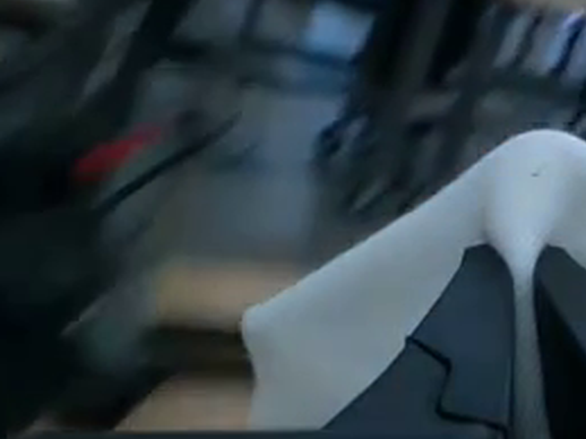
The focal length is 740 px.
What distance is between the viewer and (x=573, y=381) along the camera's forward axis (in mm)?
73

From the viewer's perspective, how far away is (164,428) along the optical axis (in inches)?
26.61

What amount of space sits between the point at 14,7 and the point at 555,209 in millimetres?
846

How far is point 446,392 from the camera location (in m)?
0.06

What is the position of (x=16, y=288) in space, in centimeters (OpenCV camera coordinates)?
(-13.4, 3.3, 40.4)

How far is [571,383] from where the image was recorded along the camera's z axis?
7.5 centimetres

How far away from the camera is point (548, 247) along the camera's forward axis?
10.0 centimetres

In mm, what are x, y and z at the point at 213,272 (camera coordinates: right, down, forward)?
(-85, 59, 890)

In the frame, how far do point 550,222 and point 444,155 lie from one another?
9.113 ft

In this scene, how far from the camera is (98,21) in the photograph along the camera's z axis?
567 mm

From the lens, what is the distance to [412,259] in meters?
0.12

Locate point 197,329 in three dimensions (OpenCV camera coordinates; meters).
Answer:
(-0.087, 0.105, 0.762)

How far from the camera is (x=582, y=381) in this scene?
0.229 ft

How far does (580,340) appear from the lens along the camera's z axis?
72 millimetres
